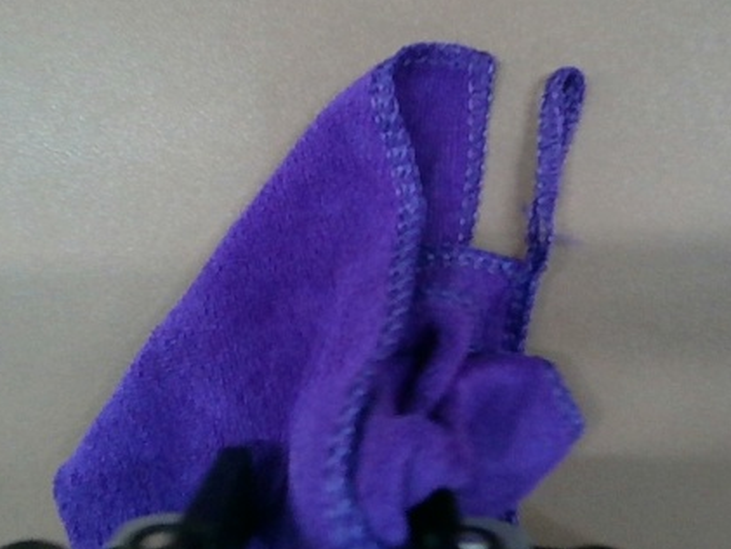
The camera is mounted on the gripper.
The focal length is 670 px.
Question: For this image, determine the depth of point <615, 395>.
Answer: 17.0 cm

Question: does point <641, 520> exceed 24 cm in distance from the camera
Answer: Nope

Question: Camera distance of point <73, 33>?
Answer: 17.3 cm

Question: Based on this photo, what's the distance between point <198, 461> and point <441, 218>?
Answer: 8.2 cm

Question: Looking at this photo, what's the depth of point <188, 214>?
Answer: 17.5 cm

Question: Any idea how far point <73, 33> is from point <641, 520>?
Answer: 19.3 cm

